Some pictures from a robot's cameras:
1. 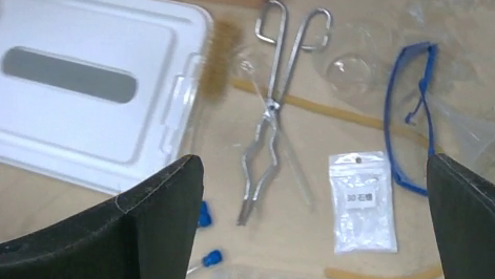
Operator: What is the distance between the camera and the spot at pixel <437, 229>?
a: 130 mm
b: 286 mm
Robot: a
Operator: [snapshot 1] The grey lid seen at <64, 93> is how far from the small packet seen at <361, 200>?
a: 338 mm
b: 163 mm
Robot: a
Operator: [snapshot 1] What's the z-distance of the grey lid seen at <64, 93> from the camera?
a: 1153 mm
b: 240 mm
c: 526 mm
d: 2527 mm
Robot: c
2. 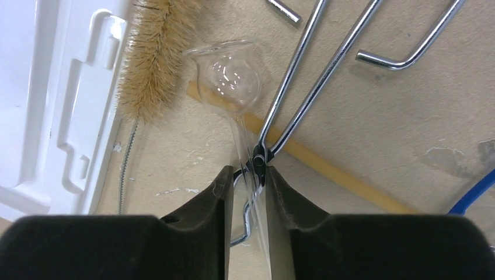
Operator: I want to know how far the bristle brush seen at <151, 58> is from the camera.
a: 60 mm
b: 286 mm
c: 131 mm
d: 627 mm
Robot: c
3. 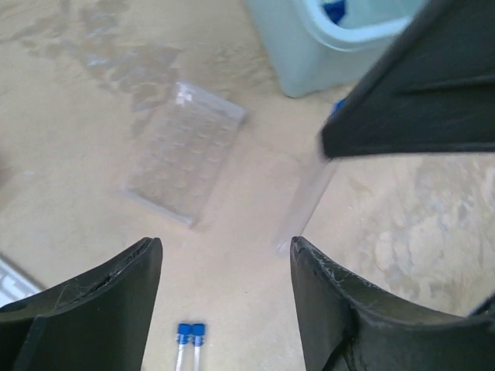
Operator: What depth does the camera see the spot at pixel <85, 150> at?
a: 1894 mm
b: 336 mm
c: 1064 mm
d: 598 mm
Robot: b
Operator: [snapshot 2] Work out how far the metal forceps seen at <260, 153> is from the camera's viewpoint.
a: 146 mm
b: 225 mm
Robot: a
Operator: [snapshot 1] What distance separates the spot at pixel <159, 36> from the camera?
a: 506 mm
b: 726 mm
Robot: a
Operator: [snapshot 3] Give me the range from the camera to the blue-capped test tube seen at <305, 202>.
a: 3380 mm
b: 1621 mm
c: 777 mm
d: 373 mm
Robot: d
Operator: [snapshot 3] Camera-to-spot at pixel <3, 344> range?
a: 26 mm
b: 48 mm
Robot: b
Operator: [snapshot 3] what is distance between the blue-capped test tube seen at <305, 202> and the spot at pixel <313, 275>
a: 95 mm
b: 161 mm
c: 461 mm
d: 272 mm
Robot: d
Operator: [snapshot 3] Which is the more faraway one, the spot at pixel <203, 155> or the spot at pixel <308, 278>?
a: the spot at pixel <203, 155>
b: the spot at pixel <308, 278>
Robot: a
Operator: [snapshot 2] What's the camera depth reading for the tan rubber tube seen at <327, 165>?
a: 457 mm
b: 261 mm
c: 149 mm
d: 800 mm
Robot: c
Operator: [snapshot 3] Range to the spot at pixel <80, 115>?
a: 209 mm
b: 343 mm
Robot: b
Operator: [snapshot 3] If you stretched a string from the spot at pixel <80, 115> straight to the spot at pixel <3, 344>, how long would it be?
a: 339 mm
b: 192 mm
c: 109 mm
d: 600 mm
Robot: a
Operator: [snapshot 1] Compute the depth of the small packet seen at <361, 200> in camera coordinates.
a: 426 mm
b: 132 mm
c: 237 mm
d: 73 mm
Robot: a
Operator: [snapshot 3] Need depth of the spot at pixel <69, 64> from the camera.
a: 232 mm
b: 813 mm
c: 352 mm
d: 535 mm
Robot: c
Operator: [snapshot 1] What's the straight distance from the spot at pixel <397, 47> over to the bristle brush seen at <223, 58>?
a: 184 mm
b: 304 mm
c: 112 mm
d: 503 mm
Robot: a
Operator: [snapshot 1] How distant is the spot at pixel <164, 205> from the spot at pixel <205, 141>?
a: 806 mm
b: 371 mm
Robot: b
